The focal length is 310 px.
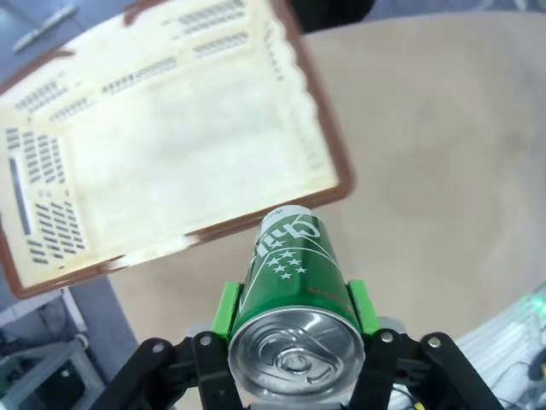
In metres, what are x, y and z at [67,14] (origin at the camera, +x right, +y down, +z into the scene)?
(-1.154, -1.109, 1.218)

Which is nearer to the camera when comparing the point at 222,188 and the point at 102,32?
the point at 102,32

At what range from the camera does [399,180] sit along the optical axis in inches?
18.09

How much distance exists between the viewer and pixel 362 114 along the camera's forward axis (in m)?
0.452

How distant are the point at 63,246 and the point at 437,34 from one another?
710 millimetres

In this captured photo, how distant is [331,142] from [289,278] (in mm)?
165

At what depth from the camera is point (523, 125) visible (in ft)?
1.504

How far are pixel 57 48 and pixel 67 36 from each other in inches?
61.35

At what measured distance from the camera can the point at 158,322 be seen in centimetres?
46.3

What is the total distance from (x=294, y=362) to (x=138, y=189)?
1.363ft

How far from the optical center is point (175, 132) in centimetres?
44.5

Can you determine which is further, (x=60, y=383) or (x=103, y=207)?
(x=60, y=383)

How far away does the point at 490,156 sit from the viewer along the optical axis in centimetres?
46.0

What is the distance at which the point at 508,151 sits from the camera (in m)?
0.461

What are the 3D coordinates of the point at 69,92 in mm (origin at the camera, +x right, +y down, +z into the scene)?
(-275, -161, 337)

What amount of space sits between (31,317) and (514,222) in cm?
208.3

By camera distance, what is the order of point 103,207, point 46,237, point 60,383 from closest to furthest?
point 46,237, point 103,207, point 60,383

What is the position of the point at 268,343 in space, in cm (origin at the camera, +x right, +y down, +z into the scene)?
(-0.1, 4.6, 10.1)

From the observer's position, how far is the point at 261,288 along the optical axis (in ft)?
0.374

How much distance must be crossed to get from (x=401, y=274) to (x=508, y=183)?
0.284m

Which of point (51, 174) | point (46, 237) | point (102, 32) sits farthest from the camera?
point (51, 174)

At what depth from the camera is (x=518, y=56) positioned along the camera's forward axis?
0.449 m

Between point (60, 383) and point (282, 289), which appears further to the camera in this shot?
point (60, 383)
